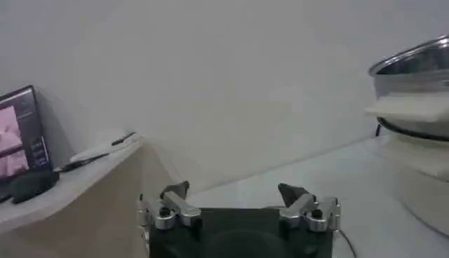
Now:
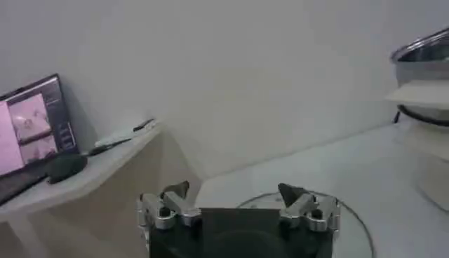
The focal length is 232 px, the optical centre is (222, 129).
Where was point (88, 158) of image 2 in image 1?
[60, 174]
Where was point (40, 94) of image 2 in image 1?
[12, 108]
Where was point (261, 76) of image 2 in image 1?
[244, 90]
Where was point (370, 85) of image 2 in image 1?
[351, 99]
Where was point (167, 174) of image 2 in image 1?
[148, 190]
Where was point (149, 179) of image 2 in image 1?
[129, 196]
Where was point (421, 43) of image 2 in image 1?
[398, 57]
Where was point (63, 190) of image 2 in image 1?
[27, 210]
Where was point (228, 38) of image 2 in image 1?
[211, 52]
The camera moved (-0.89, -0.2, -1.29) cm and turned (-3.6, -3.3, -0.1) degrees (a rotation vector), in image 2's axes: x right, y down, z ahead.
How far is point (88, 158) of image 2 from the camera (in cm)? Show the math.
In image 1: (60, 174)
Lens distortion: small
Without the rotation = (60, 174) rotated by (3.6, 3.3, 0.1) degrees = (81, 157)
Disparity in x = 81 − 88 = -7 px, too small to triangulate
Depth by eye ≈ 59.5 cm
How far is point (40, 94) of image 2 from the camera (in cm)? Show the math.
In image 1: (12, 108)
Lens distortion: small
Without the rotation = (12, 108) rotated by (3.6, 3.3, 0.1) degrees = (34, 94)
Disparity in x = 34 − 40 = -6 px, too small to triangulate
Depth by eye ≈ 68.0 cm
